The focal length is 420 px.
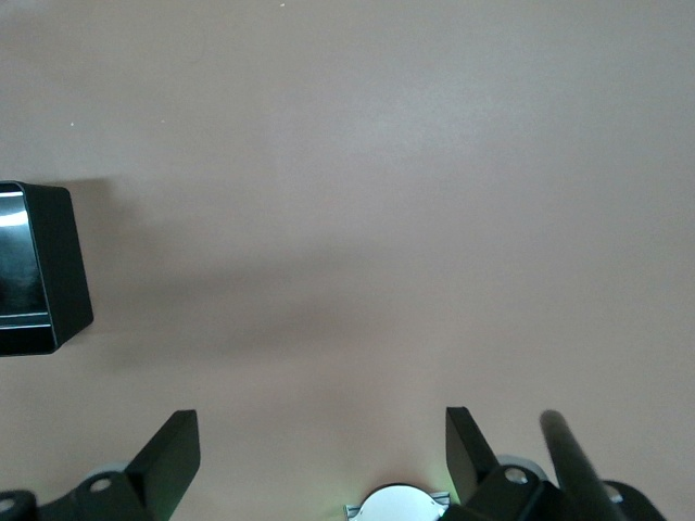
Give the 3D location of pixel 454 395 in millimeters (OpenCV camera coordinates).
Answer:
(172, 221, 693)

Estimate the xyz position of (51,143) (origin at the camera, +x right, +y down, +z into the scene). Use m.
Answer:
(-0.454, -0.180, 0.633)

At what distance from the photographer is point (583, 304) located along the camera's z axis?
25.87 inches

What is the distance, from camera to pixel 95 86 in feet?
2.017

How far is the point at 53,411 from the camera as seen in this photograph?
721 mm

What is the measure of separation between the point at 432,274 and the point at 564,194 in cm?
22.8

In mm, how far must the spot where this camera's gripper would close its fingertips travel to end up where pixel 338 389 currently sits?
554

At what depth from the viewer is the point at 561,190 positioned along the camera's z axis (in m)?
0.625

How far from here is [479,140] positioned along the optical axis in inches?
24.19

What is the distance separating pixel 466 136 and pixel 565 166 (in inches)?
6.07

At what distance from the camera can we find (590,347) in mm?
670

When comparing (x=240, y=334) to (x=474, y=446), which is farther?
(x=240, y=334)

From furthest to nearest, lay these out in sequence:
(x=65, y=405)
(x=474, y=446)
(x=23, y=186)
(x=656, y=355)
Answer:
(x=65, y=405), (x=656, y=355), (x=23, y=186), (x=474, y=446)

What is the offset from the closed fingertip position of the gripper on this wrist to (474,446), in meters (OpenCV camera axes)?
(0.046, -0.007, -0.044)

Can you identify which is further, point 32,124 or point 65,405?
point 65,405

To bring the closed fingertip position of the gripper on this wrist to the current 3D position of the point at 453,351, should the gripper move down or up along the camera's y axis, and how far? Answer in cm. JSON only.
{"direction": "down", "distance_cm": 8.4}

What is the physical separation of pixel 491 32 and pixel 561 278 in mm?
378

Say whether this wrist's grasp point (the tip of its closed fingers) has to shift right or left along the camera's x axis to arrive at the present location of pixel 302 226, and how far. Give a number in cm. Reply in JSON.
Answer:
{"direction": "left", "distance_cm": 6.3}

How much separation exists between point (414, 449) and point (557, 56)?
651 millimetres

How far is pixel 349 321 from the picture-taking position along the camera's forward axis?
0.674 metres

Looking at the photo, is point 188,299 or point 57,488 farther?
point 57,488

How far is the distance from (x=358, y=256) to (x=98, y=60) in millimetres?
480

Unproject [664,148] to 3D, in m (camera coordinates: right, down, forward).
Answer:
(0.459, -0.167, 0.609)

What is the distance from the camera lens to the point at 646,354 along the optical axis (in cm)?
67.0

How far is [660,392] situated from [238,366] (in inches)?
27.37

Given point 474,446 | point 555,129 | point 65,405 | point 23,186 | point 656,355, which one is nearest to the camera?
point 474,446

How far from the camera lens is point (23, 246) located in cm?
64.7
